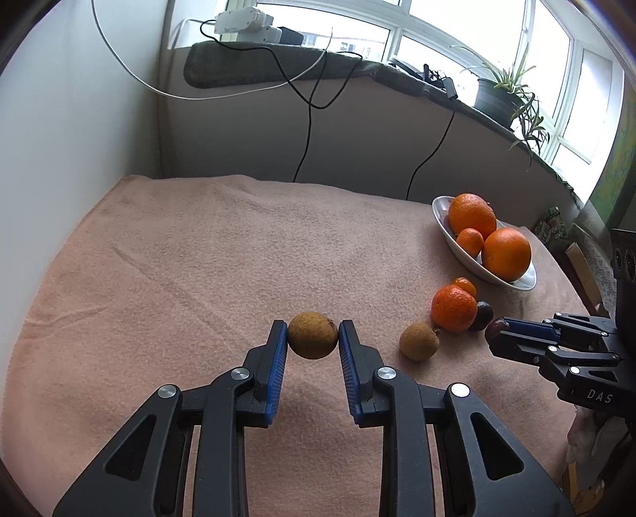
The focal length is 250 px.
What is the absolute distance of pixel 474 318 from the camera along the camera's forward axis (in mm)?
165

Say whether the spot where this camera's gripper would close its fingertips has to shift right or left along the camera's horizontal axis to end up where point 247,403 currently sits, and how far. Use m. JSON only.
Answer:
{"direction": "left", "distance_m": 0.021}

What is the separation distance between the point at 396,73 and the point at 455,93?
0.128 meters

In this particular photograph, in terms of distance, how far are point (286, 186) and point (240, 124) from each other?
0.577 feet

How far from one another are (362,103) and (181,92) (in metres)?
0.309

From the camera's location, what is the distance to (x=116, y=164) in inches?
8.76

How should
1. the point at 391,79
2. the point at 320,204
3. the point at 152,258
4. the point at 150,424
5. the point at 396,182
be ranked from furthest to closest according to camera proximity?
the point at 396,182, the point at 391,79, the point at 320,204, the point at 152,258, the point at 150,424

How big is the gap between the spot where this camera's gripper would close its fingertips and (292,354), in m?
0.028

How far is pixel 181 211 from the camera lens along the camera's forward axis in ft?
0.719

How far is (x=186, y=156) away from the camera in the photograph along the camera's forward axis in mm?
371

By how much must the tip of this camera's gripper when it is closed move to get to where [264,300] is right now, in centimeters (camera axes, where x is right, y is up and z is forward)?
(-3.4, 1.0, 3.8)

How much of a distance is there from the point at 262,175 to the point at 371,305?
1.092 feet

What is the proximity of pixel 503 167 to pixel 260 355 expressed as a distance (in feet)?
2.301

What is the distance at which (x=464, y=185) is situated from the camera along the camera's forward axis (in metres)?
0.487

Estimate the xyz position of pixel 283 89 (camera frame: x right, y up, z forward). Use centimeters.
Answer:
(-4.7, 28.0, 31.6)

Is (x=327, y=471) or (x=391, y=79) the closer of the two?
(x=327, y=471)

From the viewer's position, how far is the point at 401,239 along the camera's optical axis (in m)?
0.255

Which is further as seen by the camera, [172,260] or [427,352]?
[172,260]

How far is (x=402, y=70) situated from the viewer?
1.753 ft

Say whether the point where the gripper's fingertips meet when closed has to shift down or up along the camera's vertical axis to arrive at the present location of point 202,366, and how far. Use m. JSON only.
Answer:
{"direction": "down", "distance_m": 0.025}

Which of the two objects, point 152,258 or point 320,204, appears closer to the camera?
point 152,258

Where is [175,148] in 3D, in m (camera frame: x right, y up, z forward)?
(-0.249, 0.211, 0.357)

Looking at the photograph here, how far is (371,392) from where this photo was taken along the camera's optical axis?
0.235ft

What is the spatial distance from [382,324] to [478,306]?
0.093 m

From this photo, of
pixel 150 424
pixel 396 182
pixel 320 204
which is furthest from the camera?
pixel 396 182

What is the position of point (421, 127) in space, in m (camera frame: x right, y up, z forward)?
(0.206, 0.263, 0.381)

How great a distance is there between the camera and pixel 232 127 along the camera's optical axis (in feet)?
1.145
